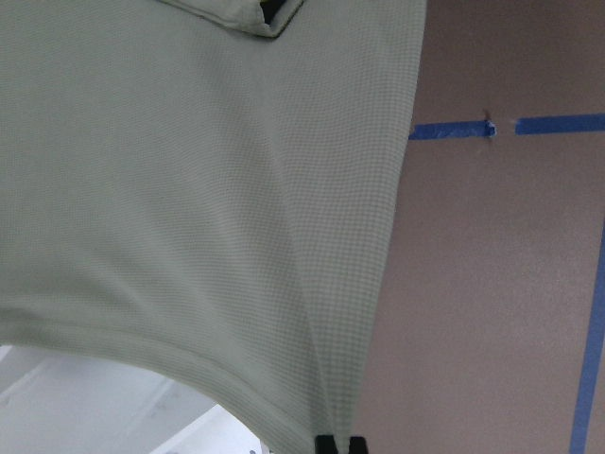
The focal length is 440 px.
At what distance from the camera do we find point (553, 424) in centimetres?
32.5

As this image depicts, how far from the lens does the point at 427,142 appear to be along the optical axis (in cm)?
28.3

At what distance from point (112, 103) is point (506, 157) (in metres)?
0.257

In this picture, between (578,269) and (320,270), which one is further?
(578,269)

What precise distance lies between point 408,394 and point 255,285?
0.217 m

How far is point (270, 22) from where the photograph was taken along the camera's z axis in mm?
259

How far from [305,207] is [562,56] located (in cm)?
17.6

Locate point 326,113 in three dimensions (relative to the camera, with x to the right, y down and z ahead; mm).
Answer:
(11, -55, 214)

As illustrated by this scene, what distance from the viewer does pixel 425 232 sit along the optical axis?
304mm

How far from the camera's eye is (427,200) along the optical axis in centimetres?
29.5

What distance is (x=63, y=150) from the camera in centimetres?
30.7

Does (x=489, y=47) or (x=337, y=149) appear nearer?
(x=337, y=149)

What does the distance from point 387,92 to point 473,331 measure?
0.200 m

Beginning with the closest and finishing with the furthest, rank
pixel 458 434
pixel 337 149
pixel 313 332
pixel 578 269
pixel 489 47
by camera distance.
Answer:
pixel 313 332 → pixel 337 149 → pixel 489 47 → pixel 578 269 → pixel 458 434

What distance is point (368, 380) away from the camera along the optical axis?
0.361 meters

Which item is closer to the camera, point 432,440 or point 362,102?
point 362,102

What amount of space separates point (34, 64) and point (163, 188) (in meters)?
0.149

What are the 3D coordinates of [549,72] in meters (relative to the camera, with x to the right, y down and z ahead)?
(0.141, -0.088, 0.250)

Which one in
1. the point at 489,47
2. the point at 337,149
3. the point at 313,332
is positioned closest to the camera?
the point at 313,332

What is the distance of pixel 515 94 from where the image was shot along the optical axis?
0.259 metres

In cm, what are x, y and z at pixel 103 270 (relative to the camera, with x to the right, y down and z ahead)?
(-12.8, 2.9, 27.9)

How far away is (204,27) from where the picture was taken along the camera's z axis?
0.272m

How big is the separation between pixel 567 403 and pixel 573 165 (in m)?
0.177
